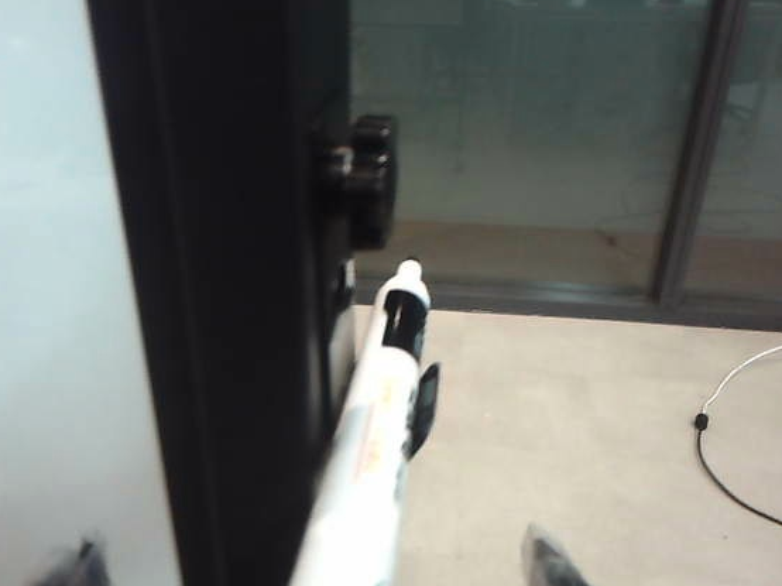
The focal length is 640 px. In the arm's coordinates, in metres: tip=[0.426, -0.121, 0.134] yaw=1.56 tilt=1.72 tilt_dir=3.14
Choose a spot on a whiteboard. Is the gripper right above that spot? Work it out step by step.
Whiteboard: at (16, 247)
Where the gripper would land: (316, 551)
Error right in the picture ≈ -0.057 m
Error up in the picture ≈ 0.034 m
Picture right, in the arm's axes = (cos(yaw), sin(yaw)) = (cos(1.56), sin(1.56)) = (0.011, 1.000)
Picture up, in the arm's axes = (-sin(yaw), cos(yaw)) = (-1.000, 0.011)
Move = error right * picture right + error up * picture up = -0.057 * (0.011, 1.000) + 0.034 * (-1.000, 0.011) = (-0.035, -0.057) m
New position = tip + move = (0.426, -0.121) + (-0.035, -0.057) = (0.391, -0.178) m
Length of the move = sqrt((-0.035)^2 + (-0.057)^2) = 0.067 m
Lined up (within 0.02 m)? 0.067 >= 0.02, so no
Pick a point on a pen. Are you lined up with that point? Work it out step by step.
Pen: at (366, 490)
Where the gripper would land: (316, 551)
Error right in the picture ≈ 0.007 m
Error up in the picture ≈ 0.007 m
Picture right, in the arm's axes = (cos(yaw), sin(yaw)) = (cos(1.56), sin(1.56)) = (0.011, 1.000)
Picture up, in the arm's axes = (-sin(yaw), cos(yaw)) = (-1.000, 0.011)
Move = error right * picture right + error up * picture up = 0.007 * (0.011, 1.000) + 0.007 * (-1.000, 0.011) = (-0.007, 0.007) m
New position = tip + move = (0.426, -0.121) + (-0.007, 0.007) = (0.419, -0.114) m
Length of the move = sqrt((-0.007)^2 + 0.007^2) = 0.010 m
Lined up (within 0.02 m)? 0.010 < 0.02, so yes
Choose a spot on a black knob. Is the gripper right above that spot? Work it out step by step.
Black knob: at (363, 177)
Where the gripper would land: (316, 551)
Error right in the picture ≈ 0.005 m
Error up in the picture ≈ 0.019 m
Picture right, in the arm's axes = (cos(yaw), sin(yaw)) = (cos(1.56), sin(1.56)) = (0.011, 1.000)
Picture up, in the arm's axes = (-sin(yaw), cos(yaw)) = (-1.000, 0.011)
Move = error right * picture right + error up * picture up = 0.005 * (0.011, 1.000) + 0.019 * (-1.000, 0.011) = (-0.019, 0.005) m
New position = tip + move = (0.426, -0.121) + (-0.019, 0.005) = (0.407, -0.116) m
Length of the move = sqrt((-0.019)^2 + 0.005^2) = 0.01965 m
Lined up (within 0.02 m)? 0.01965 < 0.02, so yes
